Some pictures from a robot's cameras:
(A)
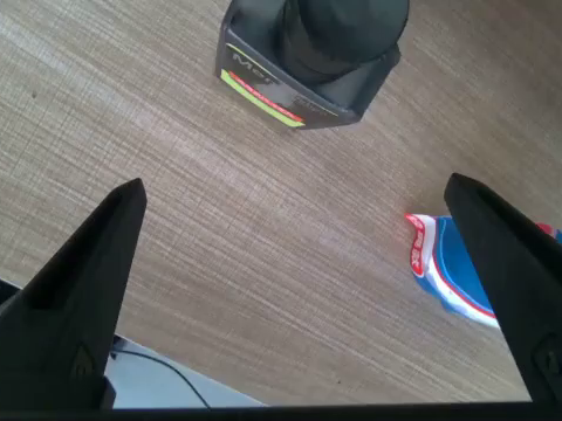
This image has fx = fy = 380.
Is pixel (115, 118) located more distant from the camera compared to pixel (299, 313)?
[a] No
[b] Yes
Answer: [a]
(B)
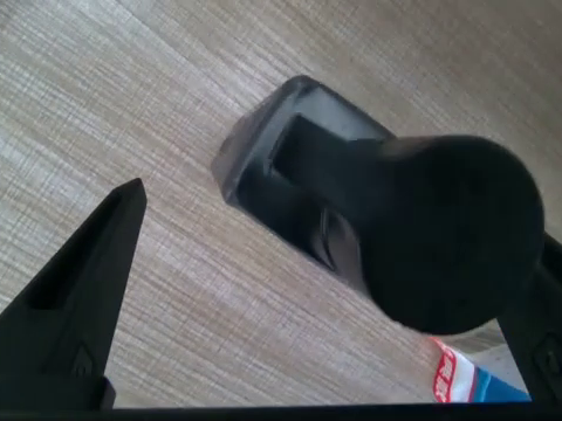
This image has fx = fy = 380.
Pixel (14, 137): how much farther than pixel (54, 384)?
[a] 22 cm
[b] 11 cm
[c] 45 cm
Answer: [b]
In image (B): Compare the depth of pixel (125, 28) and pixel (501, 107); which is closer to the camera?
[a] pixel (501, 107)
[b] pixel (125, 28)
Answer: [b]
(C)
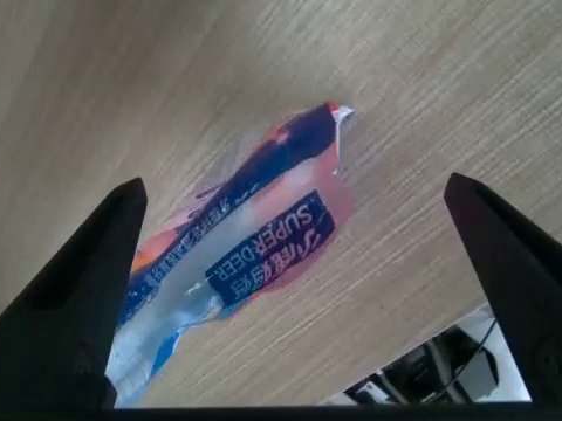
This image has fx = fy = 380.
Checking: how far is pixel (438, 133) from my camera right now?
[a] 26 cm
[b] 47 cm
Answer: [a]
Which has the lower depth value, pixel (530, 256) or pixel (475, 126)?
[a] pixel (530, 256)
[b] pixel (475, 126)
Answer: [a]
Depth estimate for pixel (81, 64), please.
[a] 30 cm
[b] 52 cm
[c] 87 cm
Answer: [a]
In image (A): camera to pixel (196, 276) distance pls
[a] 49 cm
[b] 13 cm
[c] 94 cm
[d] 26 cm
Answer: [d]
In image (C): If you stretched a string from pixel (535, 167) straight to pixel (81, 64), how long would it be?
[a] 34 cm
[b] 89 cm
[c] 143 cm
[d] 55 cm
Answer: [a]
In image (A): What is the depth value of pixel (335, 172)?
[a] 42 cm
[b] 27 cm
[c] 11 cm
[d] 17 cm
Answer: [b]
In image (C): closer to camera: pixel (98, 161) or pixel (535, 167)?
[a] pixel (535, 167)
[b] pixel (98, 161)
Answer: [a]
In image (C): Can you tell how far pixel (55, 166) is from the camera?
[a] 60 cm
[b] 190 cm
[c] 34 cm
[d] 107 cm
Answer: [c]
